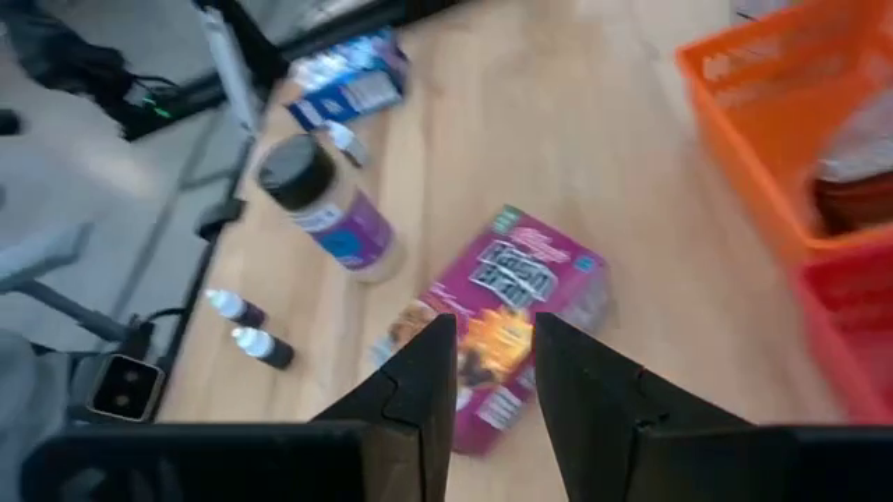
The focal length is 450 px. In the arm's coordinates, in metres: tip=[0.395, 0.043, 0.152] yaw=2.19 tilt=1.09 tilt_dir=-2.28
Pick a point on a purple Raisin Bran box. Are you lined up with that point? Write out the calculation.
Purple Raisin Bran box: pixel (525, 272)
Going straight down, the gripper lands at: (596, 470)
Gap right in the picture ~ -0.012 m
Gap up in the picture ~ 0.087 m
Picture right, in the arm's axes = (cos(yaw), sin(yaw)) = (cos(2.19), sin(2.19)) = (-0.580, 0.814)
Picture up, in the arm's axes = (-sin(yaw), cos(yaw)) = (-0.814, -0.580)
Move = gap right * picture right + gap up * picture up = -0.012 * (-0.580, 0.814) + 0.087 * (-0.814, -0.580) = (-0.064, -0.060) m
Target = tip + move = (0.395, 0.043) + (-0.064, -0.060) = (0.331, -0.017) m
Length of the move = sqrt((-0.064)**2 + (-0.060)**2) = 0.088 m
Lined up (within 0.02 m)? 0.088 >= 0.02, so no
